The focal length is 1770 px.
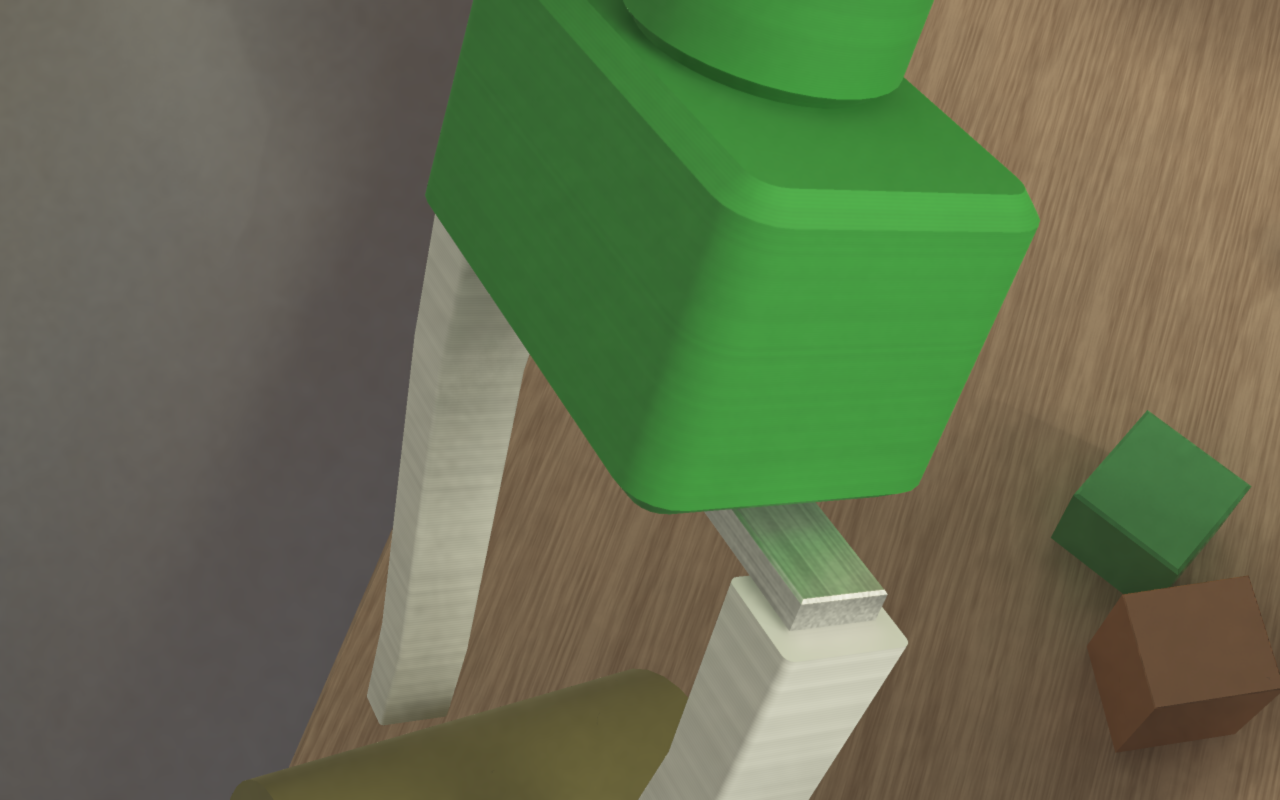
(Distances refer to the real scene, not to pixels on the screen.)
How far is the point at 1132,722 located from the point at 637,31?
42.7 centimetres

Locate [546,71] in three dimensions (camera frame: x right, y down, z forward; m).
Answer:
(-0.014, -0.048, 0.260)

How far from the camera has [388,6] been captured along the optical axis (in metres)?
0.95

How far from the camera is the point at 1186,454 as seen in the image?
0.64m

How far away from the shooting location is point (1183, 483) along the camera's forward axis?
63.0cm

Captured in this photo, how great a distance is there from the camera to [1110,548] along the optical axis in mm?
639

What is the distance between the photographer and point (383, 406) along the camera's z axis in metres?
1.15

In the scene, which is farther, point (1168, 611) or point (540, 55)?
point (1168, 611)

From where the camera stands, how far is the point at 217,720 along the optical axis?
3.357 feet

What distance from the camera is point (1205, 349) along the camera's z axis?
703 millimetres

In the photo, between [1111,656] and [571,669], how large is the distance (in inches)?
7.63

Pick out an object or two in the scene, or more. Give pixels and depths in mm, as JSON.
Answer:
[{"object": "block", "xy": [1148, 508], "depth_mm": 626}]

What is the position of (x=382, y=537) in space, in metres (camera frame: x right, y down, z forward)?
(-0.181, 0.097, 1.241)

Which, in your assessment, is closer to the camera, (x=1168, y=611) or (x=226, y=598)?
(x=1168, y=611)

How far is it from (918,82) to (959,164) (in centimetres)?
53.0

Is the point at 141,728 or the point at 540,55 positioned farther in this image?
the point at 141,728

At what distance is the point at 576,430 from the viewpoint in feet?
2.27

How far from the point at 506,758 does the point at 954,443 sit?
0.38 m
